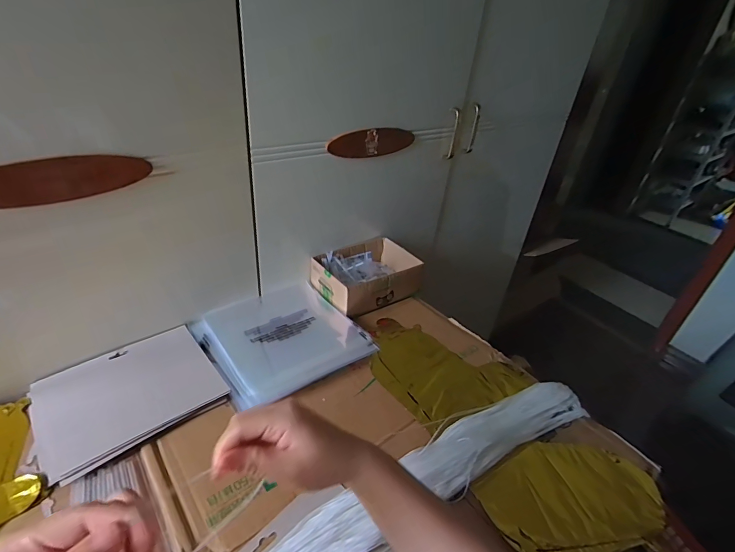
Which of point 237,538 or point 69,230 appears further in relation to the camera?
point 69,230

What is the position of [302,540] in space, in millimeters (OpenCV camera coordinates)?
(-64, 261, 384)

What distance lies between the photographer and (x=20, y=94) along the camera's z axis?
56.5 cm

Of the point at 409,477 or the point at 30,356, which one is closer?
the point at 409,477

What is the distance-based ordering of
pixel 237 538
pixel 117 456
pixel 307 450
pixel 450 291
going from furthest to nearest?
pixel 450 291 → pixel 117 456 → pixel 237 538 → pixel 307 450

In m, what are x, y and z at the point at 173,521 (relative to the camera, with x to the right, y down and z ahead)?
(-0.203, 0.257, 0.407)

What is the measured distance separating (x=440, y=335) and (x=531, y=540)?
1.126 feet

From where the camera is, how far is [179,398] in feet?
1.72

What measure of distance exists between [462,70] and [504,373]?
22.43 inches

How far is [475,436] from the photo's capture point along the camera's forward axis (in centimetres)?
49.4

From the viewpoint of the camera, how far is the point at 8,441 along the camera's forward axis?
0.47 metres

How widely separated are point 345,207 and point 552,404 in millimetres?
570

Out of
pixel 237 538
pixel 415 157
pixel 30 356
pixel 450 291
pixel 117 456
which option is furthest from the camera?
pixel 450 291

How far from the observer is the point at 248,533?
40.3cm

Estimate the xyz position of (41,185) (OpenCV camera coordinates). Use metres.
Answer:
(-0.355, -0.099, 0.423)

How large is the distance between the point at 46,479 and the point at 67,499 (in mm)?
37

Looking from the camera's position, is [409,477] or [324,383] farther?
[324,383]

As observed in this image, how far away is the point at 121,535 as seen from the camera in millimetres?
187

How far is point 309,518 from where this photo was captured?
0.40 meters

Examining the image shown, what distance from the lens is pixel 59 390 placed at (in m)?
0.51

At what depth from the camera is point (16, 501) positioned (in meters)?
0.40

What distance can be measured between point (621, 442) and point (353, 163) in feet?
2.29

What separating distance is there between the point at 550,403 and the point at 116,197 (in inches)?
29.08
